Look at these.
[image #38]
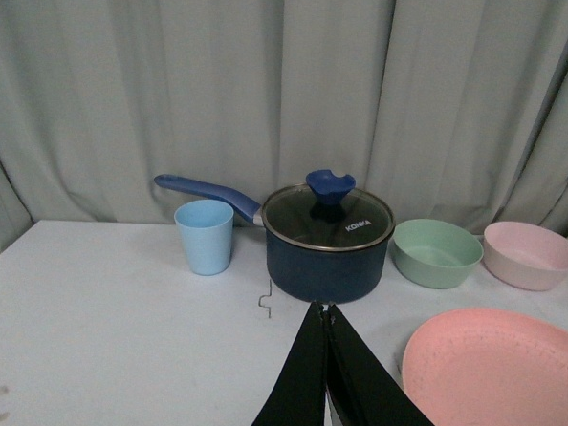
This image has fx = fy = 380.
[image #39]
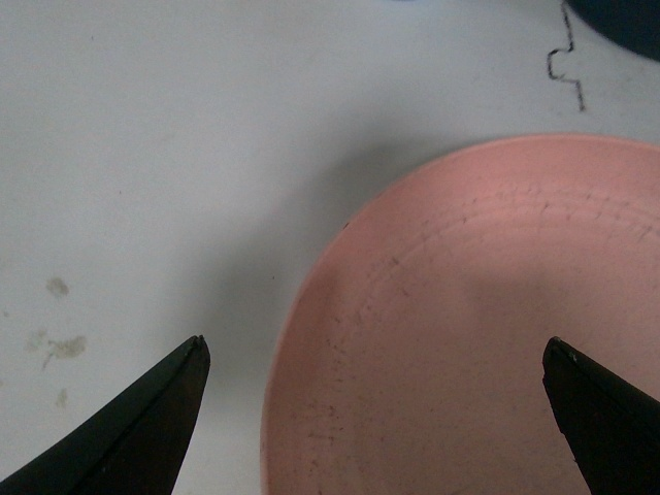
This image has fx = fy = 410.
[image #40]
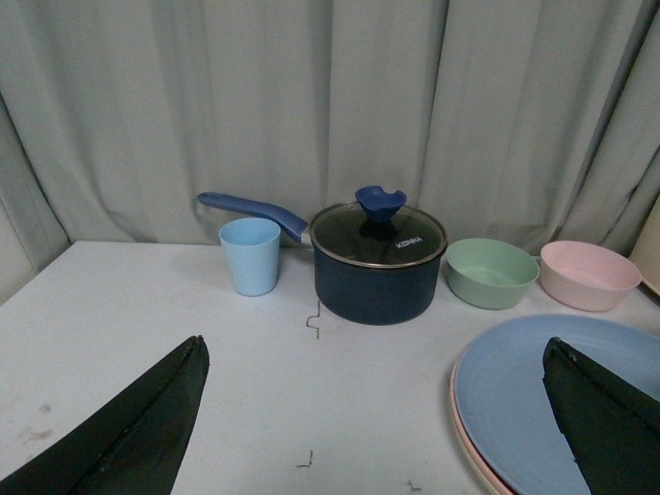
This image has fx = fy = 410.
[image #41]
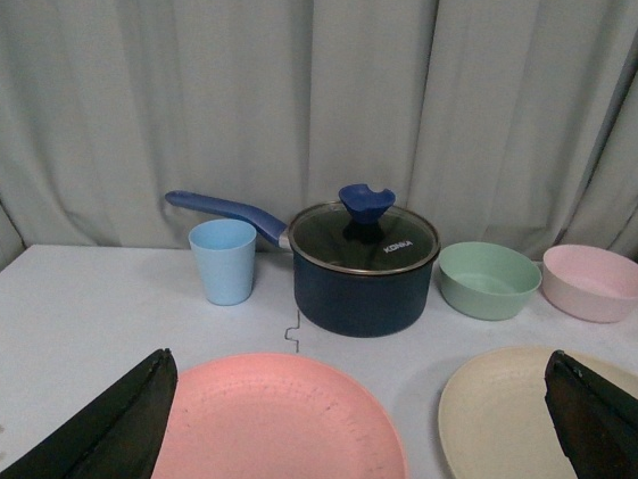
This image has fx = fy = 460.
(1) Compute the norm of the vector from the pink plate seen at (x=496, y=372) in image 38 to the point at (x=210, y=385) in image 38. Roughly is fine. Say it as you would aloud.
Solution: Twenty-nine centimetres
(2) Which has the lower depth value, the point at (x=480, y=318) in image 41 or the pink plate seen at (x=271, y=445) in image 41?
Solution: The pink plate seen at (x=271, y=445) in image 41
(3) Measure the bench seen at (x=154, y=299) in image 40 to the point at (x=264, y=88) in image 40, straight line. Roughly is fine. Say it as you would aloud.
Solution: Thirty centimetres
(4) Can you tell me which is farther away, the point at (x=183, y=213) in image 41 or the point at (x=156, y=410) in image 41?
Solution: The point at (x=183, y=213) in image 41
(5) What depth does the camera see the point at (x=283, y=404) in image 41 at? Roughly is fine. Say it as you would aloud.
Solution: Forty-one centimetres
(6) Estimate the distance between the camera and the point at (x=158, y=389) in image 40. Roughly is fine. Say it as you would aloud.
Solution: Eight centimetres
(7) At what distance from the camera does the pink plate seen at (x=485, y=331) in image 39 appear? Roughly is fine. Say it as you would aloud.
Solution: Seventeen centimetres
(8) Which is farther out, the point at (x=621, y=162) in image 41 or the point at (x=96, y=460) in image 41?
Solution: The point at (x=621, y=162) in image 41
